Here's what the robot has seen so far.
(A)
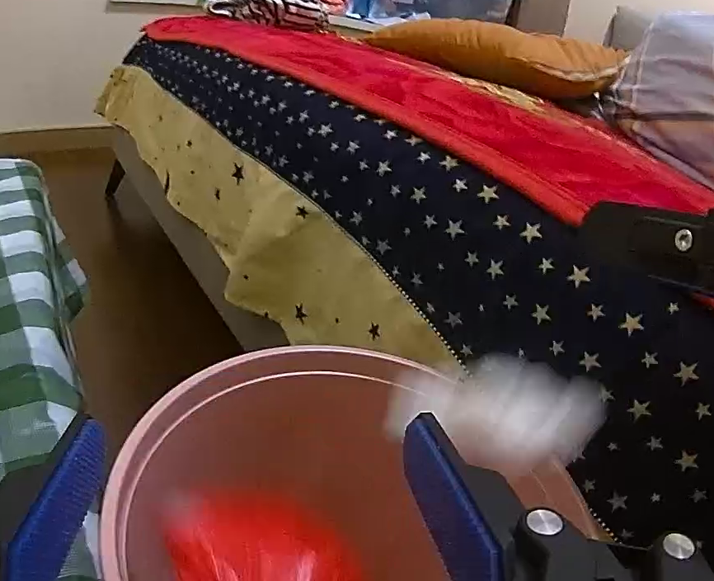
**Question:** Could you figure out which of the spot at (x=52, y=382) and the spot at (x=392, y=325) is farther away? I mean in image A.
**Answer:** That's the spot at (x=392, y=325).

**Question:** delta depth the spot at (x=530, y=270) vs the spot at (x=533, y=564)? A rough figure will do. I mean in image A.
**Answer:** That's about 215 millimeters.

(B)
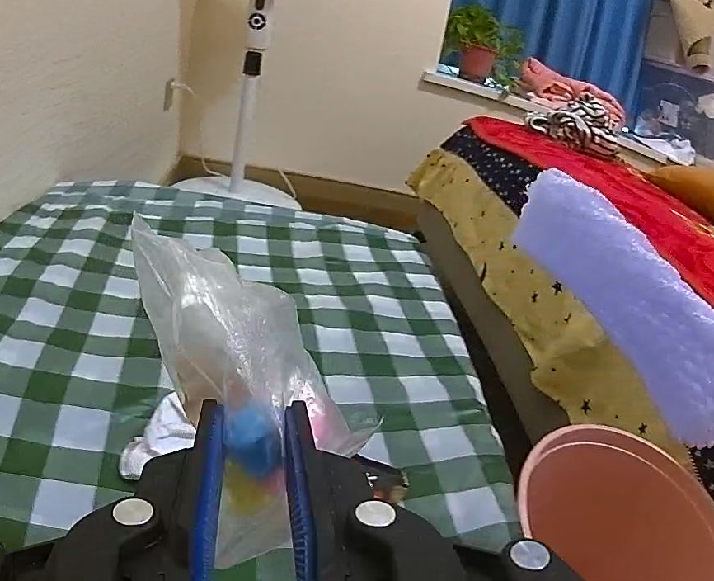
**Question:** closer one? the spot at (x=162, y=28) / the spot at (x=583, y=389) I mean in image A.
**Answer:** The spot at (x=583, y=389).

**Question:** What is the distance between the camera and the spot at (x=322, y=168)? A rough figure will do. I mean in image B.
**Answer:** About 1657 millimeters.

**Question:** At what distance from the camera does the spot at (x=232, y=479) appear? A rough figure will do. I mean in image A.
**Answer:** Estimated at 296 millimeters.

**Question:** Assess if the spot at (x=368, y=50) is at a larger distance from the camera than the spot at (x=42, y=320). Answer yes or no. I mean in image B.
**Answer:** yes

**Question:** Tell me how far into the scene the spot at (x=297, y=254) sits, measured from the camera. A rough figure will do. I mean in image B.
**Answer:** 546 millimeters from the camera.

